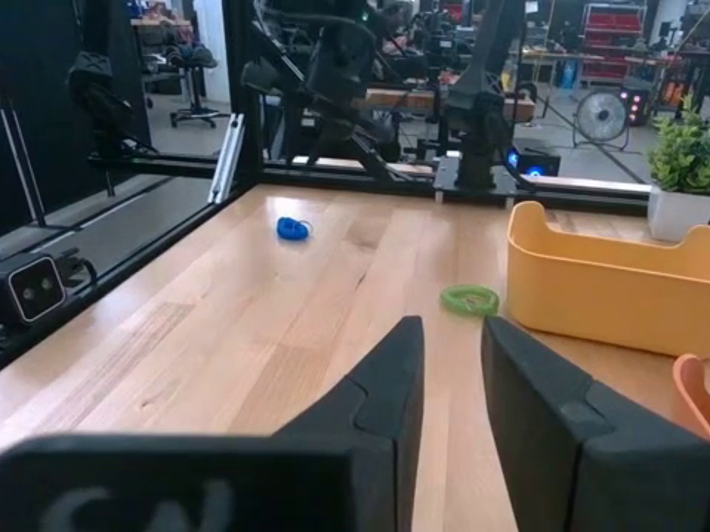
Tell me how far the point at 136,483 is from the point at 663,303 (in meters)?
0.417

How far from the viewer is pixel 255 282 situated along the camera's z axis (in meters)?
0.507

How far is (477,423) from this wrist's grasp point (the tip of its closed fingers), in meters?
0.242

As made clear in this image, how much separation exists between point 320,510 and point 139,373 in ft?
1.250

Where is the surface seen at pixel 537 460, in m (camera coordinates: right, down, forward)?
(0.028, 0.030, 0.071)

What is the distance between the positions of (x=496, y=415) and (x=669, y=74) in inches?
166.97

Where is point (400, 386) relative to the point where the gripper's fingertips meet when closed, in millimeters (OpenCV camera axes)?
(-14, -1, -36)

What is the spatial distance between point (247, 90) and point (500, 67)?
1.249ft

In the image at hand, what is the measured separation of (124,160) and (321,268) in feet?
1.832

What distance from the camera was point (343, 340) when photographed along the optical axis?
0.413m

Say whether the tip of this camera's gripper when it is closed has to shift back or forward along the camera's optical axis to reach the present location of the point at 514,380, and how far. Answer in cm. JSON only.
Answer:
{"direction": "back", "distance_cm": 2.7}

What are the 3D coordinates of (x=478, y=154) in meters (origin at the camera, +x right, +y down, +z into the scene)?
(0.186, -0.167, 0.705)

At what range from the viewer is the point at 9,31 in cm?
283.4

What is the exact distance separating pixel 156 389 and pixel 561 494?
1.142 feet

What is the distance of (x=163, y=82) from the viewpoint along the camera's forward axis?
12.915 feet

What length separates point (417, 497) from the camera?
272 millimetres

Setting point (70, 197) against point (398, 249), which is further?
point (70, 197)

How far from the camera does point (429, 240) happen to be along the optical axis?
0.613 meters

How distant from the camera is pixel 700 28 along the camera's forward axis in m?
3.328

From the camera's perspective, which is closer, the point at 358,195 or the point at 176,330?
the point at 176,330

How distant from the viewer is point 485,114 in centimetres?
66.3

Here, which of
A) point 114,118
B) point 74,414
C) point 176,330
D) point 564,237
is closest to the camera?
point 74,414

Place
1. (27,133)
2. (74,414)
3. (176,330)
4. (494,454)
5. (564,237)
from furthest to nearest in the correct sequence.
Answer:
(27,133) → (564,237) → (176,330) → (74,414) → (494,454)

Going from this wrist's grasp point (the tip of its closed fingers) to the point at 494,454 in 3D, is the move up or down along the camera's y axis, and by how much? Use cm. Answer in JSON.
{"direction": "down", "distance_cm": 10.2}

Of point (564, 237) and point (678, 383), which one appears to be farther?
point (564, 237)

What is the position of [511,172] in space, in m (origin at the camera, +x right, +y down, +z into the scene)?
(0.250, -0.150, 0.746)

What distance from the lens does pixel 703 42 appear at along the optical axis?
3.364 metres
